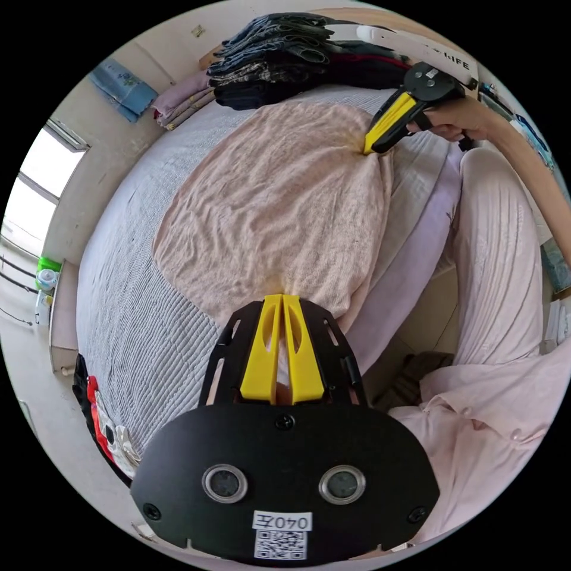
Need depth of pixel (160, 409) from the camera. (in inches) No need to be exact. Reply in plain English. The distance between the lens and pixel (160, 409) is 9 inches.
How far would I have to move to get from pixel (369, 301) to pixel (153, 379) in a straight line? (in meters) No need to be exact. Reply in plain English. Going straight from pixel (369, 301) to pixel (153, 379) covers 0.42 meters.
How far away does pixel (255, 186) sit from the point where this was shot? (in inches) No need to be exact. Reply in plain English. Measured from the camera, pixel (255, 186) is 9 inches away.
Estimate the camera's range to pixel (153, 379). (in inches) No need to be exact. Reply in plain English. The range from the camera to pixel (153, 379) is 10 inches.
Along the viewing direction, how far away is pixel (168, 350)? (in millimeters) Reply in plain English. Along the camera's viewing axis, pixel (168, 350) is 253 millimeters out.
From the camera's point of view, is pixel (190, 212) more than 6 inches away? yes
